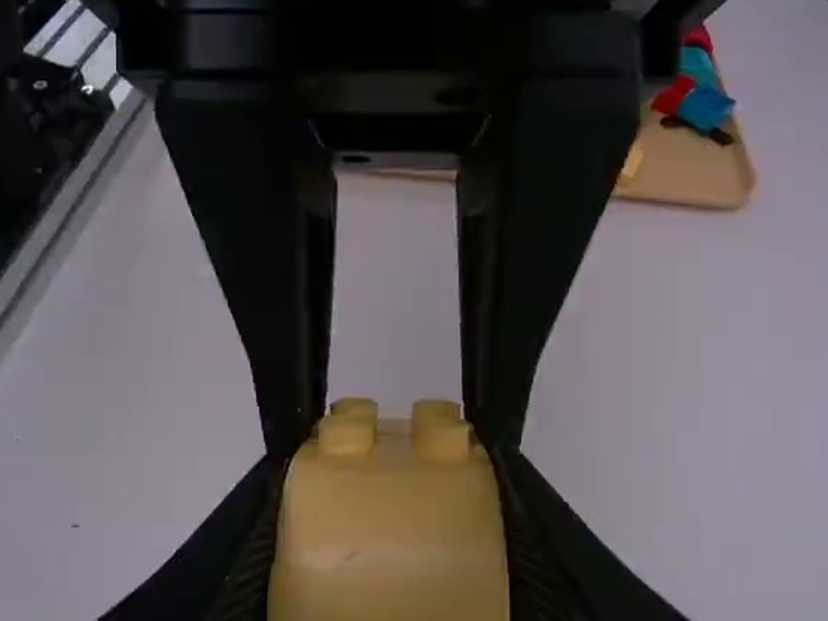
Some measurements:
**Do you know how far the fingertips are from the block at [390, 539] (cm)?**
1.7 cm.

